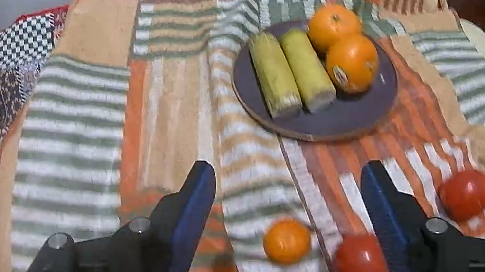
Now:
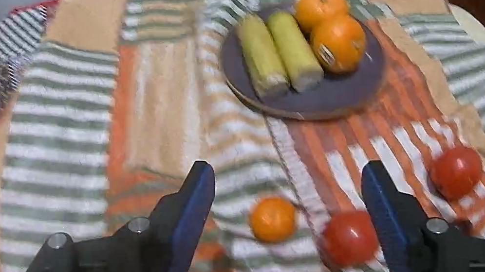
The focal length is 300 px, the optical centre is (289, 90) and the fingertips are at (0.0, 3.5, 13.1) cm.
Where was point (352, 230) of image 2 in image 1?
[364, 253]
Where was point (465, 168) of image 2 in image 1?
[474, 191]
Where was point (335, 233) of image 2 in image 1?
[348, 255]
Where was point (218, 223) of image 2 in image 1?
[232, 244]
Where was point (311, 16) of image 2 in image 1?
[324, 35]
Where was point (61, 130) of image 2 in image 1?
[72, 147]
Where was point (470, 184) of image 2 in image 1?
[479, 207]
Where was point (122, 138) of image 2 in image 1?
[134, 155]
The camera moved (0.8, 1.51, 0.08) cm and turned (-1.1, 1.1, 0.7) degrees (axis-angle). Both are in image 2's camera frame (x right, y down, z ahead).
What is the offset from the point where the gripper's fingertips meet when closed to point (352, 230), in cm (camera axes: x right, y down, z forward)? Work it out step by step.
In image 1: (364, 253)
Lens distortion: too large to triangulate
Depth ≈ 18.9 cm
Right of the camera ≈ 4.4 cm
Down from the camera ≈ 9.8 cm
From the fingertips = (right, down, depth) - fingertips = (4.4, 9.8, 18.9) - (0.0, 3.5, 13.1) = (4.4, 6.3, 5.8) cm
If I closed now, would that point be between the fingertips? no
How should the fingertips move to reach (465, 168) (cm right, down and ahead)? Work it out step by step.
In image 1: (474, 191)
Lens distortion: too large to triangulate
Depth ≈ 21.4 cm
Right of the camera ≈ 14.7 cm
Down from the camera ≈ 6.6 cm
From the fingertips = (right, down, depth) - fingertips = (14.7, 6.6, 21.4) - (0.0, 3.5, 13.1) = (14.7, 3.1, 8.3) cm
If I closed now, would that point be between the fingertips? no
